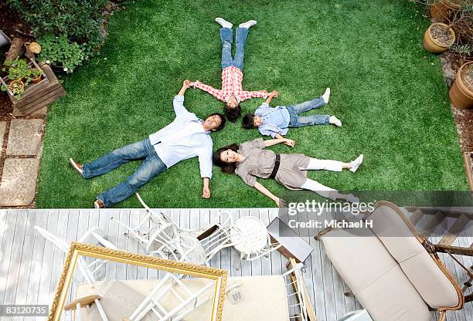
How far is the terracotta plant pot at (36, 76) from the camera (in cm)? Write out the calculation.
Opposite edges: (35, 68), (35, 83)
True size ≈ 15.5 cm
Size in the image = 83 − 68 = 15 px
Focal length ≈ 430 px
Distance from the camera = focal length × true size / size in the image = 430 × 15.5 / 15 = 444.3 cm
